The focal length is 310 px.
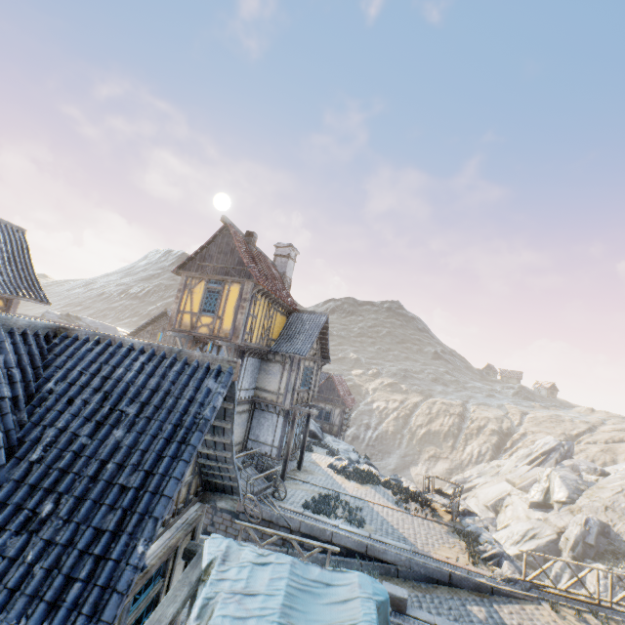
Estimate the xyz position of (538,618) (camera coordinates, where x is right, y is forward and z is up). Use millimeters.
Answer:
(7449, 10297, -10088)

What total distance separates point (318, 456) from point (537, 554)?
47.4 ft

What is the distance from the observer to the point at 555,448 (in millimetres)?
39312

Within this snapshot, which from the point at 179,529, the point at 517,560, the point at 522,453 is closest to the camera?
the point at 179,529

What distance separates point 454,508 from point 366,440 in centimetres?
4077

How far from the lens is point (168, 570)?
5.12 meters

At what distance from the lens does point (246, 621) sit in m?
4.17

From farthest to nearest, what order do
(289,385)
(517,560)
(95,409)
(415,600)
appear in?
(517,560) > (289,385) > (415,600) > (95,409)

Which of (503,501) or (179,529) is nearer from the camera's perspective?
(179,529)

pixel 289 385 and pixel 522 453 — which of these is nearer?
pixel 289 385

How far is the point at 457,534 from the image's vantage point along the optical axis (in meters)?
15.1

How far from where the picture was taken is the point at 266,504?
1425cm

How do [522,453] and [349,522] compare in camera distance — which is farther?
[522,453]

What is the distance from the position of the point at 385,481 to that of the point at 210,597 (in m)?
18.1

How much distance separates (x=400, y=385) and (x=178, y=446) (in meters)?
81.3

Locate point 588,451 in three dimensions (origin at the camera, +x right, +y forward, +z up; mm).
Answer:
(40940, 46375, -20651)

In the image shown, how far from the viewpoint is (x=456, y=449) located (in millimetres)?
53219

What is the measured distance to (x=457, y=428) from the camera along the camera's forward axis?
5869 centimetres

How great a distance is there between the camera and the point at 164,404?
4297 millimetres

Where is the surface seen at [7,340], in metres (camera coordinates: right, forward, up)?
(-4.17, 4.27, -0.38)

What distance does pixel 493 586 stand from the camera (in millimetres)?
11422

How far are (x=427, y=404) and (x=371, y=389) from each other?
533 inches

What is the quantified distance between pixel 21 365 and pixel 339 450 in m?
23.9
